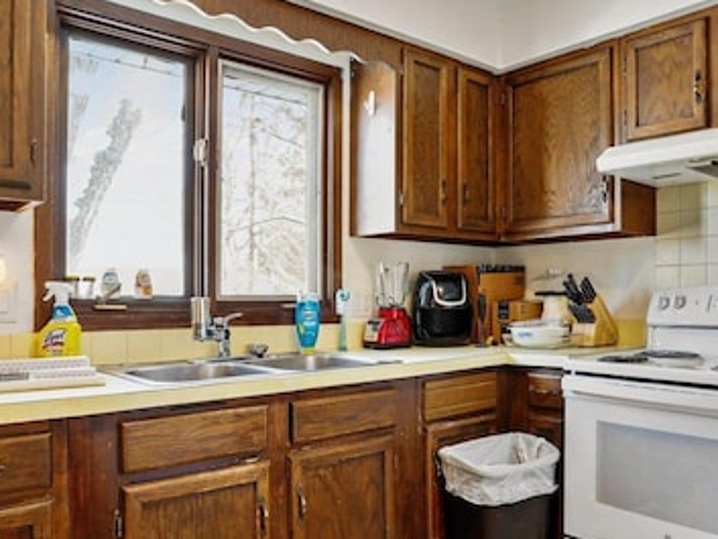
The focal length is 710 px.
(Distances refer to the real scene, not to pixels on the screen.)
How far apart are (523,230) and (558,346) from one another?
54 cm

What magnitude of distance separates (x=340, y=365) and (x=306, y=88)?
46.2 inches

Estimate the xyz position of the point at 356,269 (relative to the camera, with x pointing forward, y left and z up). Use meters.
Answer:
(2.92, 0.00, 0.00)

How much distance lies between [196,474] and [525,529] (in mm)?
1094

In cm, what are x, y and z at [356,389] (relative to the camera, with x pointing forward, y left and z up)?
(216, 0, -37)

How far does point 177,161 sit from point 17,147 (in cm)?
72

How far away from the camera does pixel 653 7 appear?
2.51 meters

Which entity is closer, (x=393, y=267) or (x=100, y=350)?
(x=100, y=350)

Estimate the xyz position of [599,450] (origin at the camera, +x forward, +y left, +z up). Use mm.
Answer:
(2228, -779, -587)

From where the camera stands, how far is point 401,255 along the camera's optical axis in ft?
10.0

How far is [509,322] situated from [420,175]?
2.41 ft

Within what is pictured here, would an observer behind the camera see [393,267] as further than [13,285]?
Yes

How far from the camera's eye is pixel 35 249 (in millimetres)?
2197

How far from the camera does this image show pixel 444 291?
2.94 metres

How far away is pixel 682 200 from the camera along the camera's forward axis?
2.73 m

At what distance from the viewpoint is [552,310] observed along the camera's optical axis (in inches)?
114

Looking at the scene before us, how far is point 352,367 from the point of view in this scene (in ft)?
7.23

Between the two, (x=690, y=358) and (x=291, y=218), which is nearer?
(x=690, y=358)

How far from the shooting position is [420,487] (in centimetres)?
233

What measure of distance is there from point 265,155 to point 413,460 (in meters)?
1.30

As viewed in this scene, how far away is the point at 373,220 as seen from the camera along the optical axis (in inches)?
111
